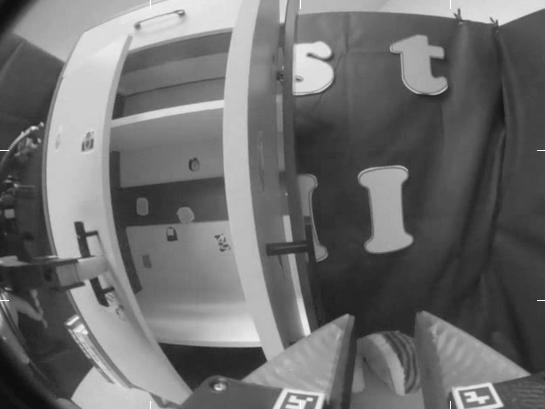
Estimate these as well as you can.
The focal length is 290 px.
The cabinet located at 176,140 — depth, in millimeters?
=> 554 millimetres
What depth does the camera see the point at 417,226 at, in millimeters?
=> 688 millimetres
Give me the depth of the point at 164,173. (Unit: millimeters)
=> 596 millimetres
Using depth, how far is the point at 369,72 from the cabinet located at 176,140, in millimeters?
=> 567 millimetres
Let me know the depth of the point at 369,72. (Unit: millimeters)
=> 693 millimetres
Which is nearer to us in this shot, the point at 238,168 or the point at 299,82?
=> The point at 238,168
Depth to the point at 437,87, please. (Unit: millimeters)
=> 652 millimetres
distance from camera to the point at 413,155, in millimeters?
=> 682 millimetres
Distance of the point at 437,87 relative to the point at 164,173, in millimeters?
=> 787 millimetres
